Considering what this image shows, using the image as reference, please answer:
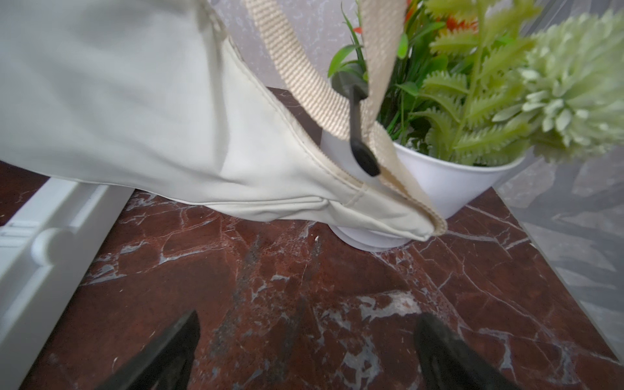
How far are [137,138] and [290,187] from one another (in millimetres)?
94

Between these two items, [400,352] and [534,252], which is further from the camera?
[534,252]

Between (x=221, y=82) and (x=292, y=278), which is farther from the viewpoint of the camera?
(x=292, y=278)

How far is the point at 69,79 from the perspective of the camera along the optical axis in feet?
0.334

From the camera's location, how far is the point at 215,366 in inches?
5.38

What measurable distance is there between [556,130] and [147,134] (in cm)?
20.6

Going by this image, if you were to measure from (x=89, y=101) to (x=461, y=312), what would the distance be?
11.26 inches

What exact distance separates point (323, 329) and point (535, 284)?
217 millimetres

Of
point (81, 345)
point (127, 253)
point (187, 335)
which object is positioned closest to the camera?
point (187, 335)

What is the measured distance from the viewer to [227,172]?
14.5 cm

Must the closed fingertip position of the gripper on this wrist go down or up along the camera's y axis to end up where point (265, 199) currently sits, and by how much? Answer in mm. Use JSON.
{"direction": "up", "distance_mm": 49}

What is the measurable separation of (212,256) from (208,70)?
0.129 metres

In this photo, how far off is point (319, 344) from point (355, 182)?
113mm

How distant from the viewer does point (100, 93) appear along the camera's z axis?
109 mm

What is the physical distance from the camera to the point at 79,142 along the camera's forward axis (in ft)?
0.409

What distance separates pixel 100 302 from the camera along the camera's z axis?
5.83 inches

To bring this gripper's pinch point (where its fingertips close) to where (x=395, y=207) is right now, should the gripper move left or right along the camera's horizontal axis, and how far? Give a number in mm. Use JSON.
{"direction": "right", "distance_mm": 44}

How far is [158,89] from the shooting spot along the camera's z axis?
0.112 meters

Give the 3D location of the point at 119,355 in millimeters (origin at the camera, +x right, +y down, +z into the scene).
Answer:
(-113, 90, 133)

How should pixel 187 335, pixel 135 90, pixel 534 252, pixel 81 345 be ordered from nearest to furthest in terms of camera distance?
1. pixel 187 335
2. pixel 135 90
3. pixel 81 345
4. pixel 534 252

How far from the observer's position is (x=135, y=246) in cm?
17.5

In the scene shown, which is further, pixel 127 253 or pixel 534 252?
pixel 534 252

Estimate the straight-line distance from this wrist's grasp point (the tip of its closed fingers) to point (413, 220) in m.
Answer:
0.067

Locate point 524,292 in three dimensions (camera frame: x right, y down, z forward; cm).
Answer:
(20.6, 8.4, 20.4)

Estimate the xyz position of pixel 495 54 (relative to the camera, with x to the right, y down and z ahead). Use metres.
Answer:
(0.085, -0.059, 0.098)

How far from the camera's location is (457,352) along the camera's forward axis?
0.069 metres

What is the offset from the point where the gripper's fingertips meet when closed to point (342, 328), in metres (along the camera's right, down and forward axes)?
(0.027, 0.040, 0.066)
